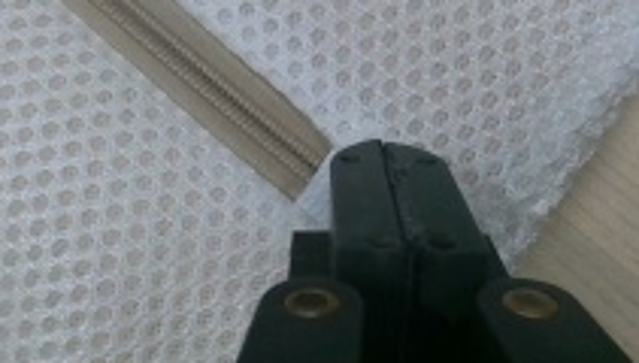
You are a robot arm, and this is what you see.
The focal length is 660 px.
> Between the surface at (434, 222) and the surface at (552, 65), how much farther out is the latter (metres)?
0.03
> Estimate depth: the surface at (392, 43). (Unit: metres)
0.11
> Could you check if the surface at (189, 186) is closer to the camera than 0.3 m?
yes
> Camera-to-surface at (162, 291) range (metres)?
0.12
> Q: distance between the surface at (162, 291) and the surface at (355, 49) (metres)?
0.05
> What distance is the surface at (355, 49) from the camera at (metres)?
0.12
